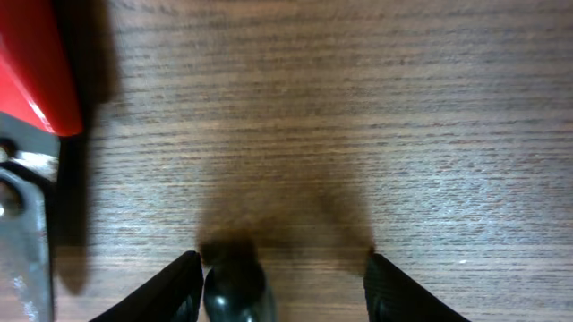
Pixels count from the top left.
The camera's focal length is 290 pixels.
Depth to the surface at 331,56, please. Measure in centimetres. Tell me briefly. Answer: Approximately 7.0 cm.
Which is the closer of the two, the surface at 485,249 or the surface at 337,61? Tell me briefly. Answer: Looks like the surface at 337,61.
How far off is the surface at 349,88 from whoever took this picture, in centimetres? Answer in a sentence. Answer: Its depth is about 7.3 cm.
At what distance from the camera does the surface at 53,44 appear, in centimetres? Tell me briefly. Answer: Roughly 6.2 cm from the viewpoint.
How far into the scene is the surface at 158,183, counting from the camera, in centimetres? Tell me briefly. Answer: Depth: 8.5 cm.
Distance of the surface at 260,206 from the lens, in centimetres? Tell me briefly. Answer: About 8.8 cm from the camera.
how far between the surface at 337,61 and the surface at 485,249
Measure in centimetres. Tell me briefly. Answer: Approximately 7.8 cm.
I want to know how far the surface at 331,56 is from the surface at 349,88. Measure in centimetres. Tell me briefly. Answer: Roughly 0.9 cm.
